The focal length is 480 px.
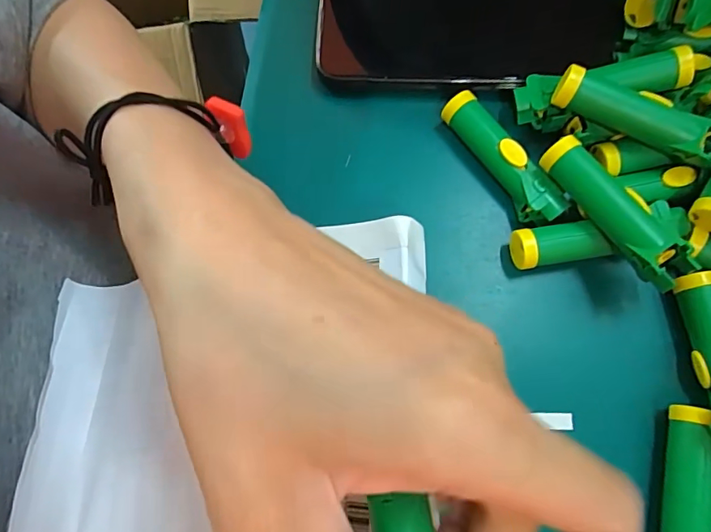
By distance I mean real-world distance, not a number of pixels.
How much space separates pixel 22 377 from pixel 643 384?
31.7 centimetres

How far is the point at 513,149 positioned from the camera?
24.1cm

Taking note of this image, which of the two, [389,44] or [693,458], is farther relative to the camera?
[389,44]

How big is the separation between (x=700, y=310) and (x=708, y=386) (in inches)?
1.36

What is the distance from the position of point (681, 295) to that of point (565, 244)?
0.058 m

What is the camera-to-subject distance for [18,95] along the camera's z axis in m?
0.210

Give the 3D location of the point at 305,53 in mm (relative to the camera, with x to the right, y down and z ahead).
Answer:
(-29, -122, 278)

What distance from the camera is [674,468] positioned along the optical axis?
207 millimetres

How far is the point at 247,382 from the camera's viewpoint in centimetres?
10.1

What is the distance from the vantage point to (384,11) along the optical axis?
31.5cm

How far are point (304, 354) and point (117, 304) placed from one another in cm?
21.6

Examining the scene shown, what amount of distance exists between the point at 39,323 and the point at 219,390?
0.698 feet

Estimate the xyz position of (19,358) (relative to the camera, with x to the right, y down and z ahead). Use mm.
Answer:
(-173, 48, 249)

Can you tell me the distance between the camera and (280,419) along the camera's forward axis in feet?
0.329

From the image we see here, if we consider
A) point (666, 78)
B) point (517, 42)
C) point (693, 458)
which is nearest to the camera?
point (693, 458)

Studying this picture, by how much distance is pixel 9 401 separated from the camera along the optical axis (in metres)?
0.241

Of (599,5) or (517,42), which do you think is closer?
(599,5)

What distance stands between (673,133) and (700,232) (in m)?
0.049

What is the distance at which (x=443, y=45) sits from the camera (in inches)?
13.24

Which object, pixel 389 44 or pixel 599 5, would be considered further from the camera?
pixel 389 44

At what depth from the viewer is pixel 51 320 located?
265mm

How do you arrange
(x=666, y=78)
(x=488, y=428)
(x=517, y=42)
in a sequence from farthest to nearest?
(x=517, y=42) > (x=666, y=78) > (x=488, y=428)

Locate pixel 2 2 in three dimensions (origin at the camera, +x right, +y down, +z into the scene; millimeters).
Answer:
(-141, -106, 193)
